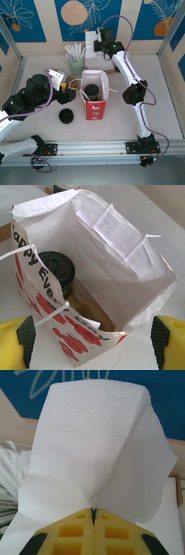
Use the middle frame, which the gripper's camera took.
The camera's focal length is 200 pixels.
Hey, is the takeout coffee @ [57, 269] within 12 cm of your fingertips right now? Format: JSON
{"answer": false}

